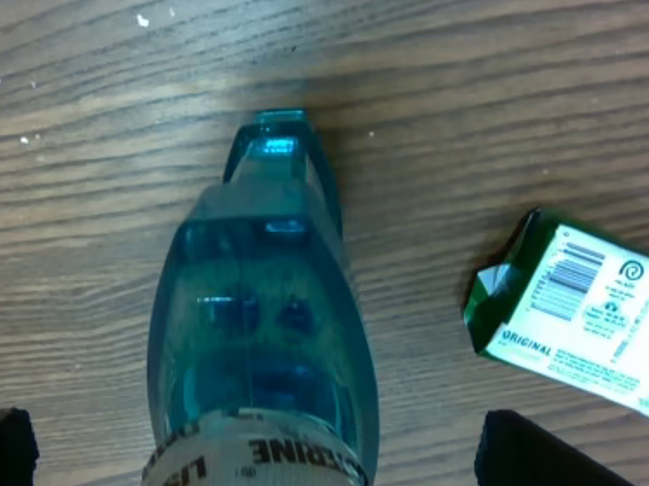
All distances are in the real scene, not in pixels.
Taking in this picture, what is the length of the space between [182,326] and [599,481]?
57 mm

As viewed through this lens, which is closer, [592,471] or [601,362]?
[592,471]

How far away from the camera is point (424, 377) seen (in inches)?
9.50

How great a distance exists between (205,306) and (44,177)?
15.7 cm

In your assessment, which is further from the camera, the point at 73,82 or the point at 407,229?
the point at 407,229

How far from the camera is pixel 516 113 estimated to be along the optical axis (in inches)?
8.08

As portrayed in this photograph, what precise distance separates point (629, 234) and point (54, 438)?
0.837 ft

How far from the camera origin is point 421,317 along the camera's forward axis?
23.1 centimetres

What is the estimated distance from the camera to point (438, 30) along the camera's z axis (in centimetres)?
19.4

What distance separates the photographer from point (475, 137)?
0.207 metres

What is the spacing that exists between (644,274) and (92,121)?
197mm

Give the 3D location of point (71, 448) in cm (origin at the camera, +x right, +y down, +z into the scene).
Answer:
(-11.7, 9.6, 24.8)

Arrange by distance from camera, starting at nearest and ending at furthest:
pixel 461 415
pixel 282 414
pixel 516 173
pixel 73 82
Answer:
1. pixel 282 414
2. pixel 73 82
3. pixel 516 173
4. pixel 461 415

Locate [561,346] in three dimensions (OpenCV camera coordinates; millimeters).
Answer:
(81, 36, 207)

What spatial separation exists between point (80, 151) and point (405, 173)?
121mm

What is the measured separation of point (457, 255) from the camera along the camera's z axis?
0.223 meters

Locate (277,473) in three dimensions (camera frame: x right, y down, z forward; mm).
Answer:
(-6, 27, 65)

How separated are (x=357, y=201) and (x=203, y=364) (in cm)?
14.1

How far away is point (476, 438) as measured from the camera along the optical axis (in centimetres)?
25.3

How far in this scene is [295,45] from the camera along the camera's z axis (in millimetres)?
193

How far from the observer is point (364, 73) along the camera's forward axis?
0.647 ft

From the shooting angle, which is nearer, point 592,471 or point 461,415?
point 592,471

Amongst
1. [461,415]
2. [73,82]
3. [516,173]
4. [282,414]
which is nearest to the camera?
[282,414]
